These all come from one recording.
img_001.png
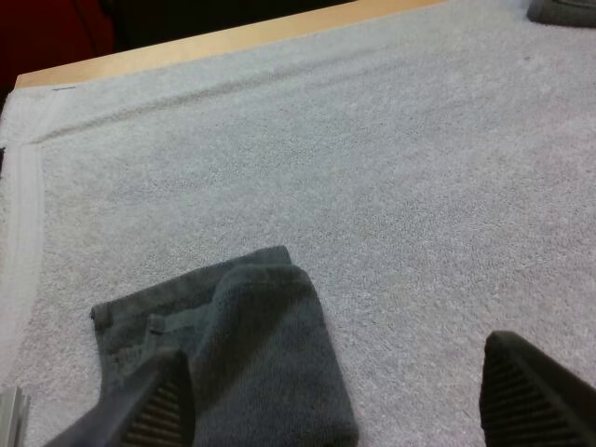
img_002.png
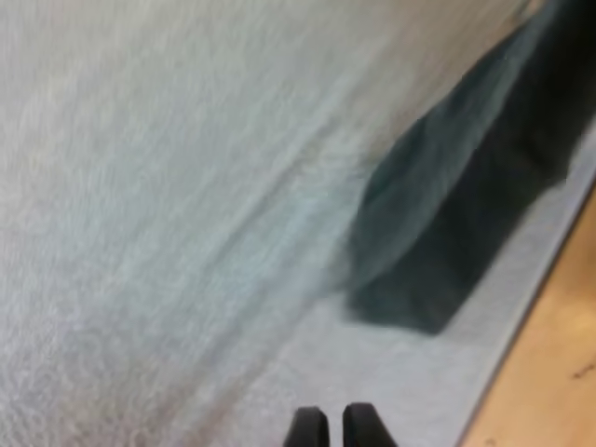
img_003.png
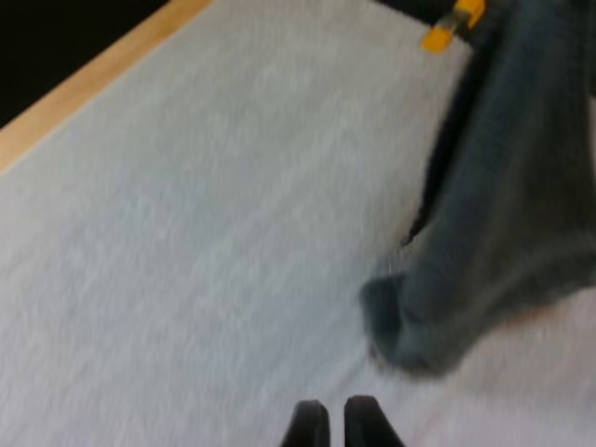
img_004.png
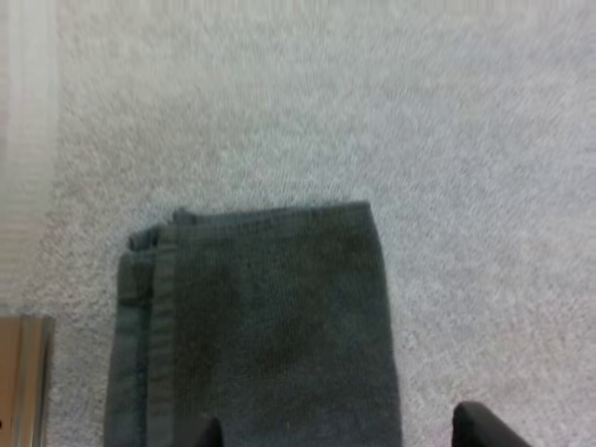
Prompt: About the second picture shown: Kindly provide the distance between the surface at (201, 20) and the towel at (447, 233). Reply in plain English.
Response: From the surface at (201, 20) to the towel at (447, 233) it is 9.7 in.

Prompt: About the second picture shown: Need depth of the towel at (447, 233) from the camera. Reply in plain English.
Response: The distance from the camera to the towel at (447, 233) comes out to 16.5 in.

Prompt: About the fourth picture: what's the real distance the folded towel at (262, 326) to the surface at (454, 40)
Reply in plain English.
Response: The real-world distance between the folded towel at (262, 326) and the surface at (454, 40) is approximately 7.9 in.

